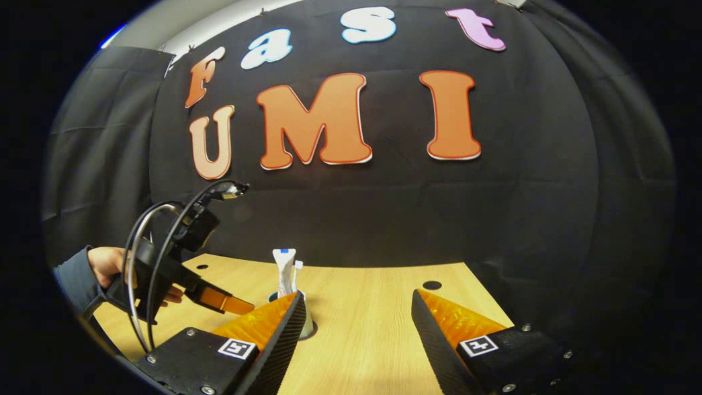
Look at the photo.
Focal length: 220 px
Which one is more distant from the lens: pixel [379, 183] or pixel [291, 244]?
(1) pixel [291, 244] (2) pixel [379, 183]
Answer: 1
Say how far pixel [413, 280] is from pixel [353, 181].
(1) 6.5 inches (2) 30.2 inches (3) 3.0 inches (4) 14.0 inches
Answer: 4
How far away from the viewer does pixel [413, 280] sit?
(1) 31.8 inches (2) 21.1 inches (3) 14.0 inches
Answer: 2
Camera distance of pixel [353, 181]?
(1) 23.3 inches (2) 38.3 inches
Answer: 1
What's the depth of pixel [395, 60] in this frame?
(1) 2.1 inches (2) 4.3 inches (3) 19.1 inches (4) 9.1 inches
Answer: 3
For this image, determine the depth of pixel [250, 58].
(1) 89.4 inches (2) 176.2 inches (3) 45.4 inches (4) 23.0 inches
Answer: 4
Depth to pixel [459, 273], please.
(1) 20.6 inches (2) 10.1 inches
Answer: 1
